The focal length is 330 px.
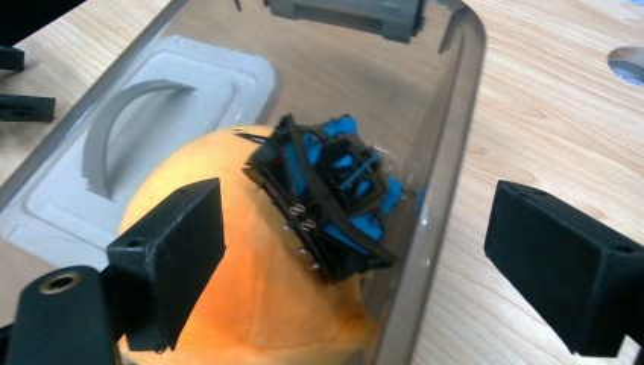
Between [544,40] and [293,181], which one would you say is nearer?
[293,181]

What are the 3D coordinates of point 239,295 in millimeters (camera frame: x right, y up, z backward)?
(-31, -44, -126)

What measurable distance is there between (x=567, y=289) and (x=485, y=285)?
0.17 metres

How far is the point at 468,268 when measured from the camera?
8.97 inches

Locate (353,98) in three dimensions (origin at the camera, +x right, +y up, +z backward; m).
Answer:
(0.029, 0.077, -0.305)

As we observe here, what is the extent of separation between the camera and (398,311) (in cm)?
10.2

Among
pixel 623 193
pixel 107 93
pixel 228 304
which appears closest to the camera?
pixel 228 304

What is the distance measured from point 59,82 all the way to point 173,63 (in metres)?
0.12

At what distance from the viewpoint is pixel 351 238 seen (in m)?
0.13

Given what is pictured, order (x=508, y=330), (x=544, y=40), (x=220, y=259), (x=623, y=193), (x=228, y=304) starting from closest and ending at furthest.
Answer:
(x=220, y=259) < (x=228, y=304) < (x=508, y=330) < (x=623, y=193) < (x=544, y=40)

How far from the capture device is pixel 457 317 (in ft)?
0.70

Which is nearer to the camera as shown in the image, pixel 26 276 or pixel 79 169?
pixel 26 276

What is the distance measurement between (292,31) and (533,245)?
0.34m

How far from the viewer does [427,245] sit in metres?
0.11

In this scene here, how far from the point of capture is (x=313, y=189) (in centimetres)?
13.1

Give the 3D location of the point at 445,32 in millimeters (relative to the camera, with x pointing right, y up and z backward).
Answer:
(67, 81, -178)

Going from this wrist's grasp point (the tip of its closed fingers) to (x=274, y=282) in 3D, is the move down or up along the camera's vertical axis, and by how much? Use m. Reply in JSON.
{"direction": "down", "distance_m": 0.033}

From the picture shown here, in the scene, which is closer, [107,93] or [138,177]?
[107,93]

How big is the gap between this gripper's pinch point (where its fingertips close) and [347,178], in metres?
0.03

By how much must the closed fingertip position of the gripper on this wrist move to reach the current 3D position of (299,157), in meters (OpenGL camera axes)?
(-0.018, 0.017, -0.023)

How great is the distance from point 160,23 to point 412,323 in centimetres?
19.3

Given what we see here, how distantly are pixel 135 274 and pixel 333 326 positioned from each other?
0.311 ft

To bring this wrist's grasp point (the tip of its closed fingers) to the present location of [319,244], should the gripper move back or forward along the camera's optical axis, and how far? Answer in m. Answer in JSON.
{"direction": "forward", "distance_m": 0.021}

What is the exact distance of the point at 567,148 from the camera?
0.27 m

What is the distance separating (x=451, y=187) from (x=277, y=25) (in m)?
0.31

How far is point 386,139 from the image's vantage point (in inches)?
11.10

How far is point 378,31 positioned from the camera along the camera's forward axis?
193mm
